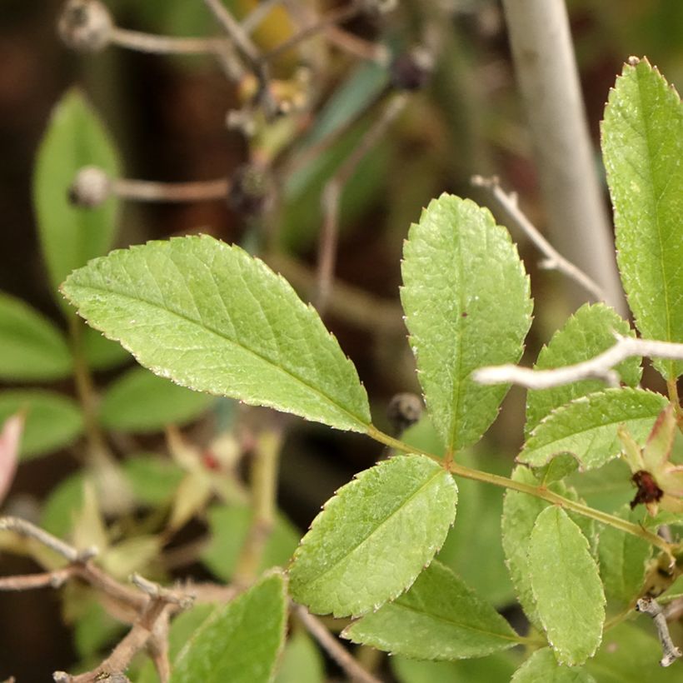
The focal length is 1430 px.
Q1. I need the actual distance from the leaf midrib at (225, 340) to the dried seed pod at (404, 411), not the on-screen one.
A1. Approximately 4.4 cm.

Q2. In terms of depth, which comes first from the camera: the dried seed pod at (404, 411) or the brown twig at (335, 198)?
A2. The dried seed pod.

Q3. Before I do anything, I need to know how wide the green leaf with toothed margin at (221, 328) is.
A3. Approximately 1.6 cm.

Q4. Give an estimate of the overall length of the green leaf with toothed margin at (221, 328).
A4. Approximately 3.5 cm.

